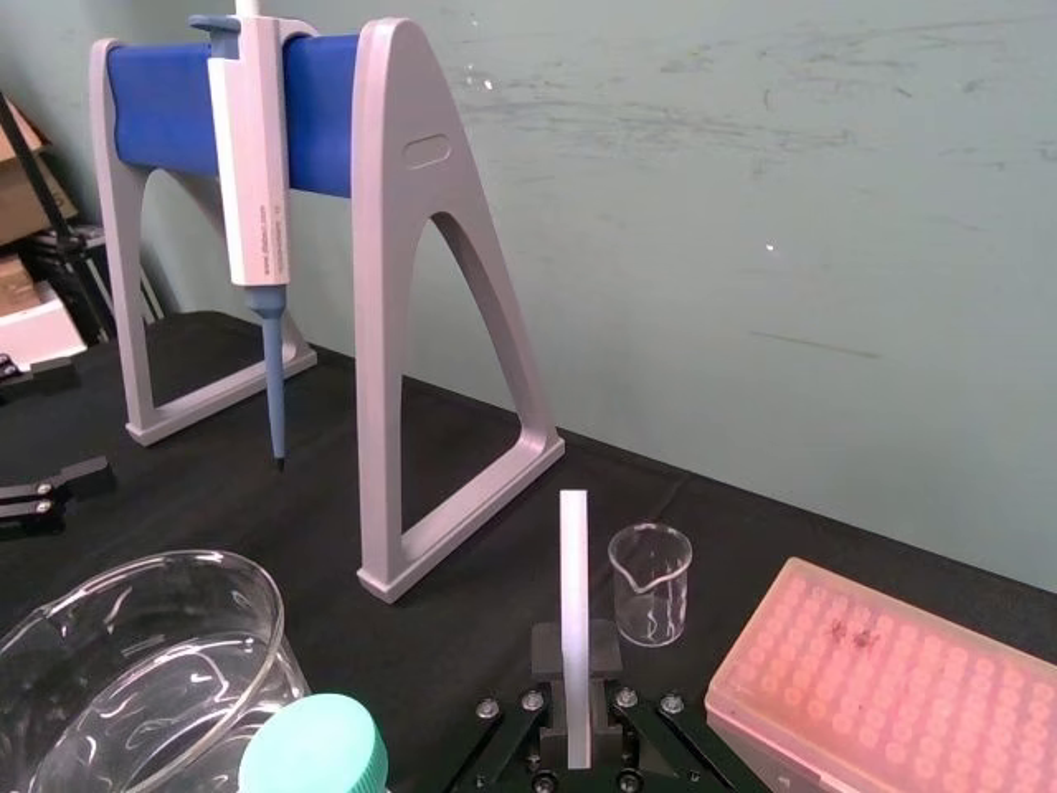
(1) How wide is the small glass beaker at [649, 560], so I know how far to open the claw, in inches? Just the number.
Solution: 1.3
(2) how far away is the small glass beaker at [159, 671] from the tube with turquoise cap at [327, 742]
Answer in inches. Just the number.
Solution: 4.6
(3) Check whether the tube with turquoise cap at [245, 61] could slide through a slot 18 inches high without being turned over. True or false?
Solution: True.
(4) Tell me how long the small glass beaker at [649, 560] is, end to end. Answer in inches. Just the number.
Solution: 2.4
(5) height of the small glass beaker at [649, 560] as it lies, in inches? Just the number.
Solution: 1.9
